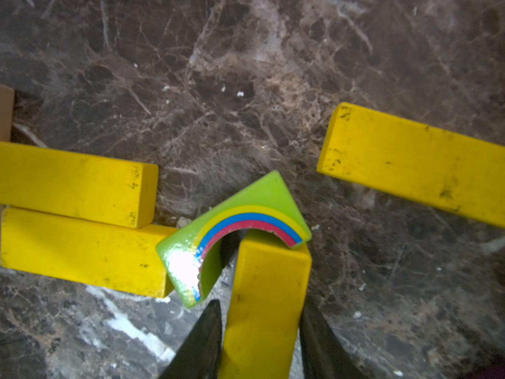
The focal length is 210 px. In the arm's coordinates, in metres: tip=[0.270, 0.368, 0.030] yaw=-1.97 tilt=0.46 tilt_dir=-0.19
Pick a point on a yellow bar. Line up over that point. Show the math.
Yellow bar: pixel (266, 278)
Spot straight below the gripper: (260, 308)
Offset right in the picture ≈ 0.004 m
Offset up in the picture ≈ 0.018 m
Picture right, in the arm's axes = (cos(yaw), sin(yaw)) = (cos(-1.97), sin(-1.97)) = (-0.389, -0.921)
Picture up, in the arm's axes = (-sin(yaw), cos(yaw)) = (0.921, -0.389)
Move = offset right * picture right + offset up * picture up = 0.004 * (-0.389, -0.921) + 0.018 * (0.921, -0.389) = (0.015, -0.011) m
Target = tip + move = (0.270, 0.368) + (0.015, -0.011) = (0.285, 0.357) m
Distance to move = sqrt(0.015^2 + (-0.011)^2) = 0.019 m
Lined up before moving (within 0.02 m)? 0.019 < 0.02, so yes
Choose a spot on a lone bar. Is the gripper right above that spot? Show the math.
Lone bar: pixel (436, 167)
Spot straight below the gripper: (260, 308)
Offset right in the picture ≈ 0.074 m
Offset up in the picture ≈ 0.058 m
Picture right, in the arm's axes = (cos(yaw), sin(yaw)) = (cos(-1.97), sin(-1.97)) = (-0.389, -0.921)
Picture up, in the arm's axes = (-sin(yaw), cos(yaw)) = (0.921, -0.389)
Move = offset right * picture right + offset up * picture up = 0.074 * (-0.389, -0.921) + 0.058 * (0.921, -0.389) = (0.025, -0.091) m
Target = tip + move = (0.270, 0.368) + (0.025, -0.091) = (0.295, 0.277) m
Distance to move = sqrt(0.025^2 + (-0.091)^2) = 0.094 m
Lined up (within 0.02 m)? 0.094 >= 0.02, so no
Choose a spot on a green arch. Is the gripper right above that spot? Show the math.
Green arch: pixel (258, 194)
Spot straight below the gripper: (260, 308)
Offset right in the picture ≈ 0.000 m
Offset up in the picture ≈ 0.048 m
Picture right, in the arm's axes = (cos(yaw), sin(yaw)) = (cos(-1.97), sin(-1.97)) = (-0.389, -0.921)
Picture up, in the arm's axes = (-sin(yaw), cos(yaw)) = (0.921, -0.389)
Move = offset right * picture right + offset up * picture up = 0.000 * (-0.389, -0.921) + 0.048 * (0.921, -0.389) = (0.044, -0.019) m
Target = tip + move = (0.270, 0.368) + (0.044, -0.019) = (0.314, 0.349) m
Distance to move = sqrt(0.044^2 + (-0.019)^2) = 0.048 m
Lined up (within 0.02 m)? 0.048 >= 0.02, so no
